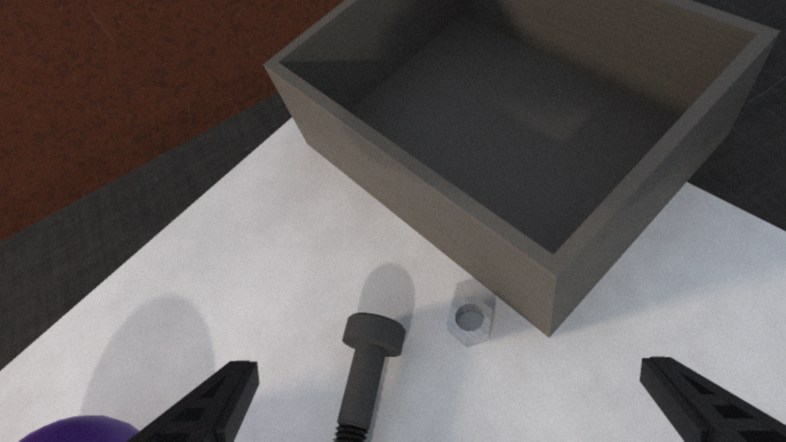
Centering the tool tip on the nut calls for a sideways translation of 1.6 cm to the right.
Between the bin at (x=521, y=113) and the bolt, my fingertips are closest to the bolt.
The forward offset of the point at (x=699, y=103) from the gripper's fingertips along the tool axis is 8.4 cm.
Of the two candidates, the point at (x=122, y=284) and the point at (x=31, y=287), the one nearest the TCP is the point at (x=122, y=284).
